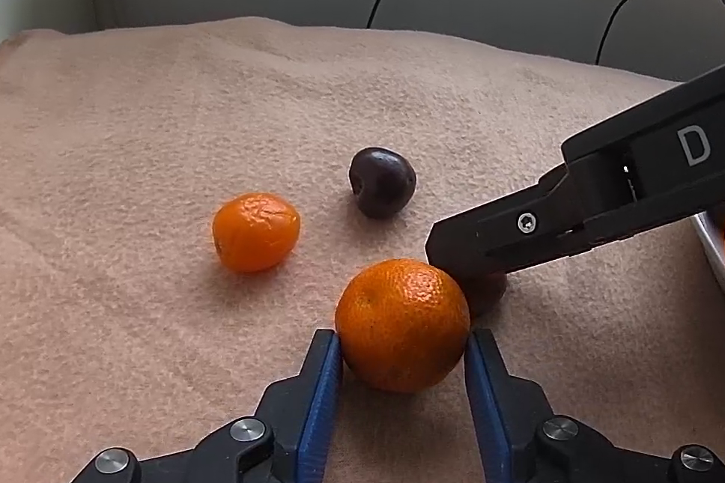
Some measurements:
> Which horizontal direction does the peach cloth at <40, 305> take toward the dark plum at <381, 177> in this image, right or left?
Right.
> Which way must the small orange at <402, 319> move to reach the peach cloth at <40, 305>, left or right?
Left.
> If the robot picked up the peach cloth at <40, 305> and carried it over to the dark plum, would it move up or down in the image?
Up.
